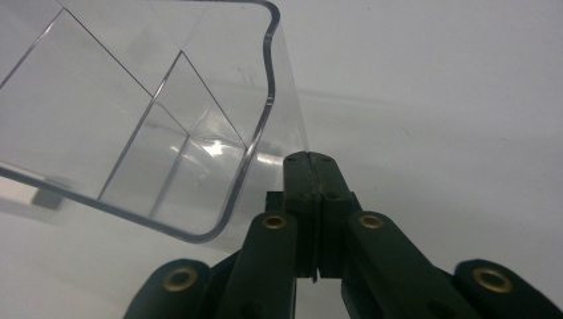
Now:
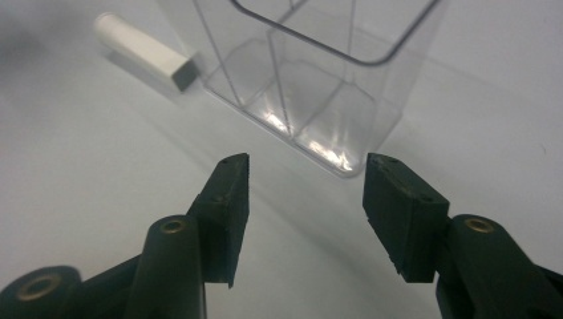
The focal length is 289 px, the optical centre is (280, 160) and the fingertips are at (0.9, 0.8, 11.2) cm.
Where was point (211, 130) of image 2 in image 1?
[98, 241]
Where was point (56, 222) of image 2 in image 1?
out of view
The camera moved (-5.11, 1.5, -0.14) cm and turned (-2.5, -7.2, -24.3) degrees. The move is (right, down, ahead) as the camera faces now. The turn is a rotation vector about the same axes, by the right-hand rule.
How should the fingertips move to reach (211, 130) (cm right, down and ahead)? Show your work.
Same point in image 1: (98, 241)
Lens distortion: small
Without the rotation = (98, 241) rotated by (2.5, 7.2, 24.3) degrees = (132, 154)
Parallax in x = 132 − 211 = -79 px
Pixels from centre = 132 − 280 = -148 px
Depth = (focal length × move right − pixels from centre × move ahead) ÷ parallax = (289 × (-5.11) − (-148) × (-0.14)) ÷ (-79) = (-1476.79 − 20.72) ÷ (-79) = -1497.51 ÷ (-79) = 19.0 cm
Right of the camera = (x − centre x) × depth ÷ focal length = (211 − 280) × 19.0 ÷ 289 = -4.5 cm
Down from the camera = (y − centre y) × depth ÷ focal length = (130 − 160) × 19.0 ÷ 289 = -2.0 cm
From the fingertips = (right, down, depth) − fingertips = (-4.5, -2.0, 19.0) − (0.9, 0.8, 11.2) = (-5.4, -2.8, 7.8) cm
If I closed now, would that point be between the fingertips? no
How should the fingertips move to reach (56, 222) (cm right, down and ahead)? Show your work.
Same point in image 1: out of view, so can't triangulate
Estimated depth ≈ 17.3 cm
Right of the camera ≈ -13.6 cm
Down from the camera ≈ 3.8 cm
From the fingertips = (right, down, depth) − fingertips = (-13.6, 3.8, 17.3) − (0.9, 0.8, 11.2) = (-14.5, 3.0, 6.1) cm
If I closed now, would that point be between the fingertips? no
